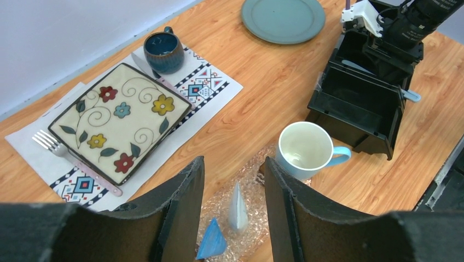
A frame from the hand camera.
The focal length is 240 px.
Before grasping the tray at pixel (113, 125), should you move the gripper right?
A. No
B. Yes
A
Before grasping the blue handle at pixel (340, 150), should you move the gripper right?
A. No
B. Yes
B
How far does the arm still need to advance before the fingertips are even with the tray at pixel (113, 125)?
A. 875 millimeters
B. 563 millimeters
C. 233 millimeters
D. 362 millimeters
C
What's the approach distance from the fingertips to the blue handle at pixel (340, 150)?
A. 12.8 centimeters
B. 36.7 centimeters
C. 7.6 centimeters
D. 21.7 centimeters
A
